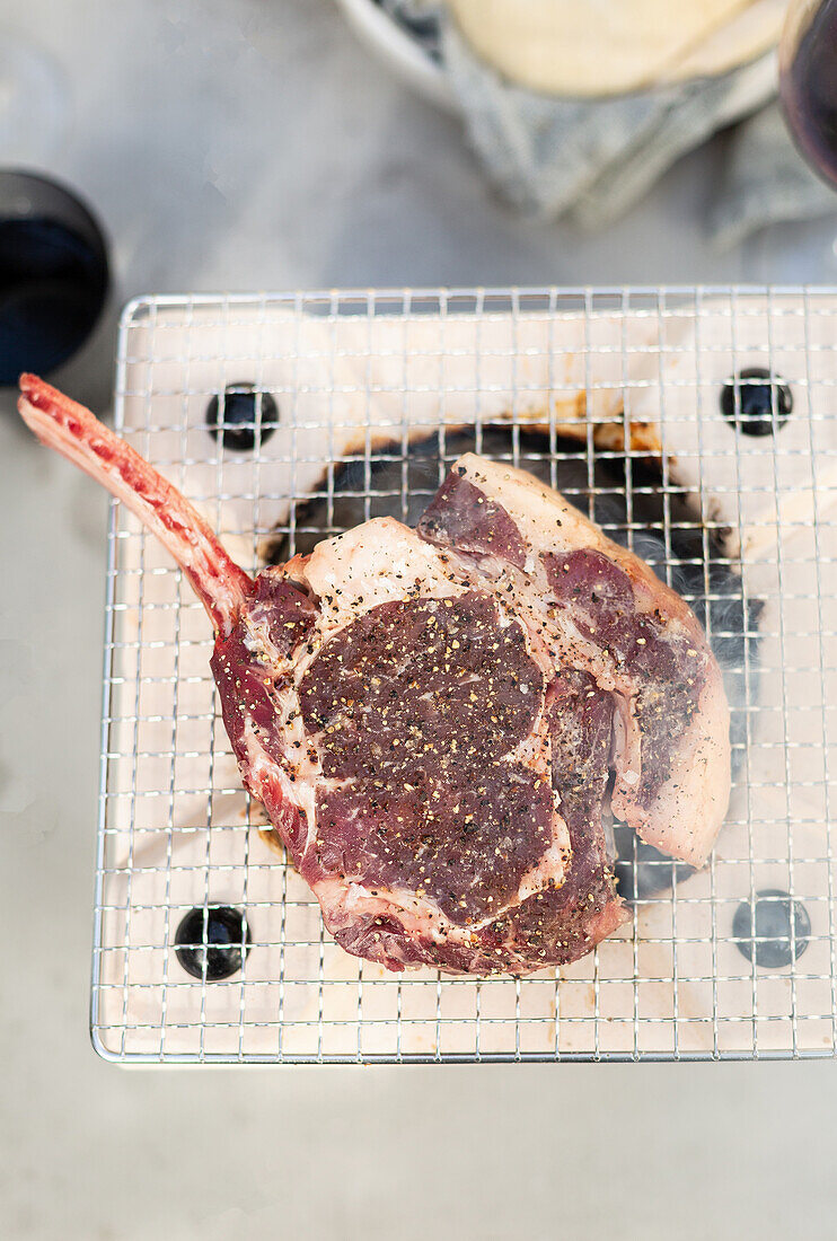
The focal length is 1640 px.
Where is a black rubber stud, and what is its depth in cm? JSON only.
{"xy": [772, 929], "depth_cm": 63.0}
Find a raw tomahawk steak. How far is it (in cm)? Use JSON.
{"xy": [451, 709], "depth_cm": 59.0}
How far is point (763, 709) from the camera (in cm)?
63.2
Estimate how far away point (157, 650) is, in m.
0.655
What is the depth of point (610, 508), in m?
0.662
